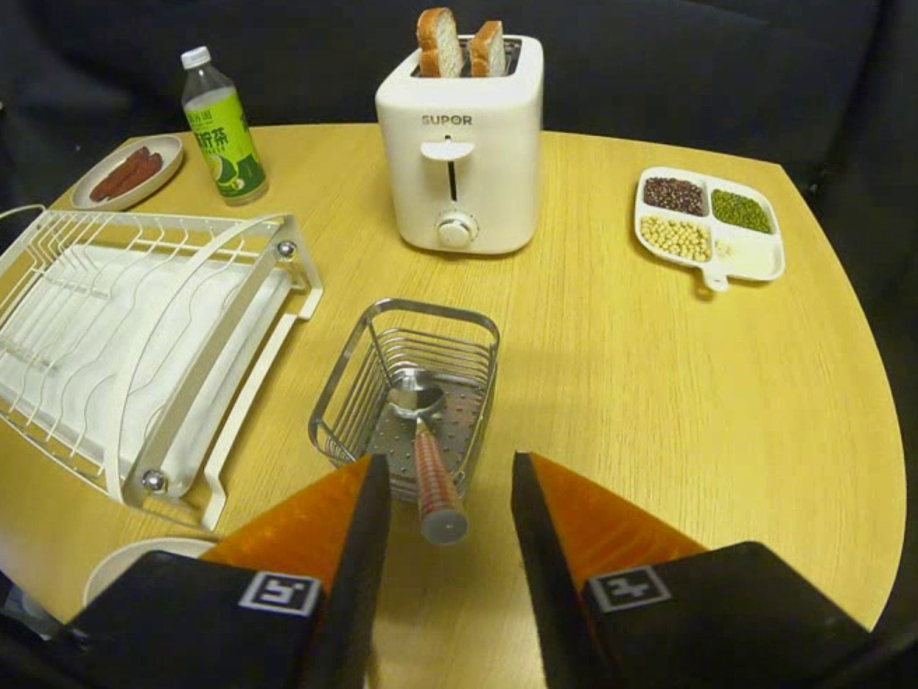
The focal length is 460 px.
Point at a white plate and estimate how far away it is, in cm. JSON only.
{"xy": [167, 142], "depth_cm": 57.2}
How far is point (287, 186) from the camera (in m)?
0.487
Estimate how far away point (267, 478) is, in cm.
25.0
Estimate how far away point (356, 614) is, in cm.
6.5
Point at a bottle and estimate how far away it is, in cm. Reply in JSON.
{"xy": [210, 93], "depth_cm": 36.5}
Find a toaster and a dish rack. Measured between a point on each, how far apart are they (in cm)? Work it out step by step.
Toaster: pixel (459, 121), depth ≈ 28.9 cm
Dish rack: pixel (111, 328), depth ≈ 33.8 cm
Gap in the image plane ≈ 36.6 cm
Depth gap = 33.8 - 28.9 = 4.9 cm
Distance = √(gap in the image plane² + depth gap²) = √(36.6² + 4.9²) = 36.9 cm
